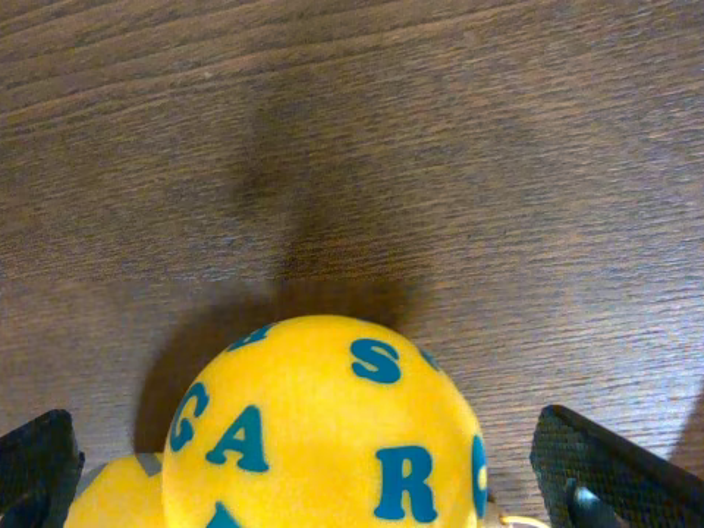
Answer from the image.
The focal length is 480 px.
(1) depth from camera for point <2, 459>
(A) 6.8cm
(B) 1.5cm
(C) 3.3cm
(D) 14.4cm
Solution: (A) 6.8cm
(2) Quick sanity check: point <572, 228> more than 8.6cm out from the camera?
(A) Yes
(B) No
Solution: (A) Yes
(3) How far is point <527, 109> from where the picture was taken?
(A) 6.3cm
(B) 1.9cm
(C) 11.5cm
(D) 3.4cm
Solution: (C) 11.5cm
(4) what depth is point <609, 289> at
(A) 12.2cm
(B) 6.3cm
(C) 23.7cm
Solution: (A) 12.2cm
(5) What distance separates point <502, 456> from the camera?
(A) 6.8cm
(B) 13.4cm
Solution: (B) 13.4cm
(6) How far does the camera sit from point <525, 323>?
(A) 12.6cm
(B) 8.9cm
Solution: (A) 12.6cm
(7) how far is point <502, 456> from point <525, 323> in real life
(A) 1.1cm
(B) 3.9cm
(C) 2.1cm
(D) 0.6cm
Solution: (B) 3.9cm
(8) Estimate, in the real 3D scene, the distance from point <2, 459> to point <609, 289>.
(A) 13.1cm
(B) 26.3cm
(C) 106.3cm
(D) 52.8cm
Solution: (A) 13.1cm
